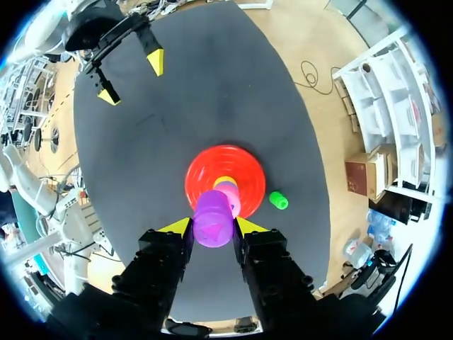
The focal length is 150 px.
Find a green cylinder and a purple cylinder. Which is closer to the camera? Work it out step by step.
Green cylinder: at (277, 198), depth ~ 28.9 cm
Purple cylinder: at (213, 216), depth ~ 10.4 cm
Compare the depths: 10.4 < 28.9
Closer to the camera: purple cylinder
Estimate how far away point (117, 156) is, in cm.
32.9
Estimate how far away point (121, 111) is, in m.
0.316
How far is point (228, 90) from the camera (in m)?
0.300
